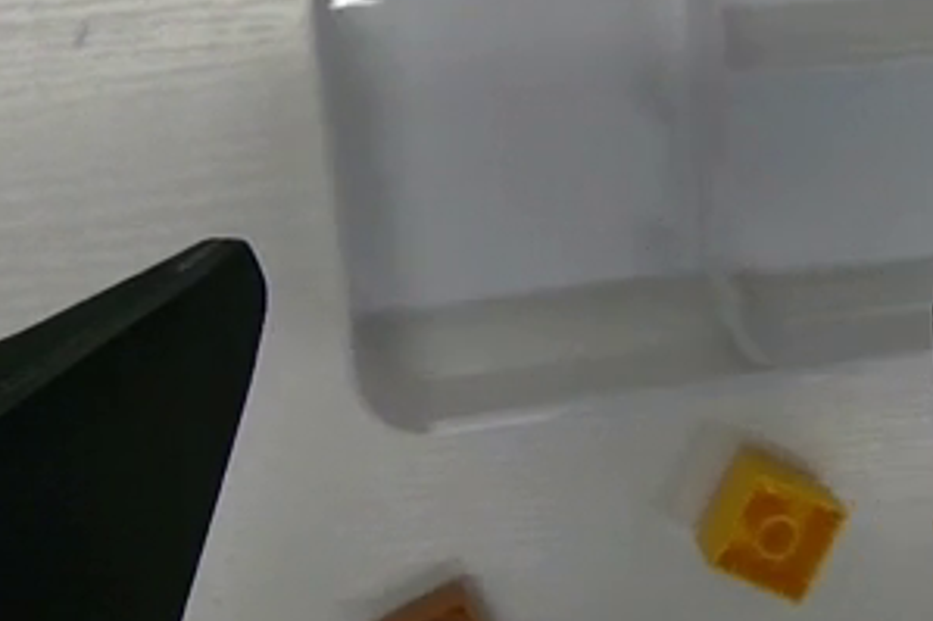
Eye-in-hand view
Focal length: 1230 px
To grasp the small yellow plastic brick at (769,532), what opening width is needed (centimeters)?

3.6cm

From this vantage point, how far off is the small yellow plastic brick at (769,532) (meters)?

0.358m

